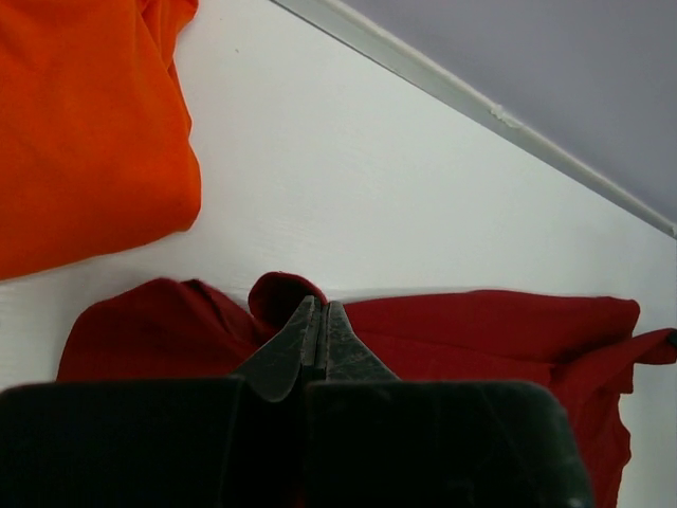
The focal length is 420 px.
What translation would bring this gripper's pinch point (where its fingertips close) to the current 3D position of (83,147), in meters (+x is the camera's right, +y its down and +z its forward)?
(-0.107, -0.065, 0.030)

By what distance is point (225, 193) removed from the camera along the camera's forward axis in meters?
0.275

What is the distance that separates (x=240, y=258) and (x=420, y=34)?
26.7 centimetres

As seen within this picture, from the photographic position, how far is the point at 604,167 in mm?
574

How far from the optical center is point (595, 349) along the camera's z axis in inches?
19.56

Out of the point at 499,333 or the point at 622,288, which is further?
the point at 622,288

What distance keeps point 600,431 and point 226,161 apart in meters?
0.531

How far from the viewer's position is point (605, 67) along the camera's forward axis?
14.99 inches

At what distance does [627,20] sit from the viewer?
0.326 metres

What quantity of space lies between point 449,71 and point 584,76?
0.129 m

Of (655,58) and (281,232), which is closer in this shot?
(281,232)

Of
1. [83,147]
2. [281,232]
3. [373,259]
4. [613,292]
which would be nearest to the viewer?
[83,147]

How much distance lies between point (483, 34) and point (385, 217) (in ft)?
0.617

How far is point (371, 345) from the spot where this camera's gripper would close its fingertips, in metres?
0.190

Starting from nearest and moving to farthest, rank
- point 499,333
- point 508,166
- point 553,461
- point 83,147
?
point 553,461 < point 83,147 < point 499,333 < point 508,166

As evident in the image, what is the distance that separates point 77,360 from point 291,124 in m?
0.205

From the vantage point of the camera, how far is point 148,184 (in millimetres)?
200

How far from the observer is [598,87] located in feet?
1.350

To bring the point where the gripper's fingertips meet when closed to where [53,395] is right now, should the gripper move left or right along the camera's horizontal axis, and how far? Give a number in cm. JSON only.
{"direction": "left", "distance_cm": 1.8}

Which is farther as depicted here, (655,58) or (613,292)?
(613,292)

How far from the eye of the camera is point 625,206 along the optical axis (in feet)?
2.062

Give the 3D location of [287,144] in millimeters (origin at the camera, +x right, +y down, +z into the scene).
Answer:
(-40, -84, 303)

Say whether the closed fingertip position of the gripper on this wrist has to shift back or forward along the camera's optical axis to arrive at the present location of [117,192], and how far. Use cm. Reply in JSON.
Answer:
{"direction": "forward", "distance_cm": 4.3}

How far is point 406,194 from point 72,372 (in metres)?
0.276

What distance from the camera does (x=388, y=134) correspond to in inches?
14.13

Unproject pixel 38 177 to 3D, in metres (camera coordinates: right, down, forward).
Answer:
(-0.128, -0.035, 0.173)

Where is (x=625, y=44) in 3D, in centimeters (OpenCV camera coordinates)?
(24.3, -18.4, 35.1)
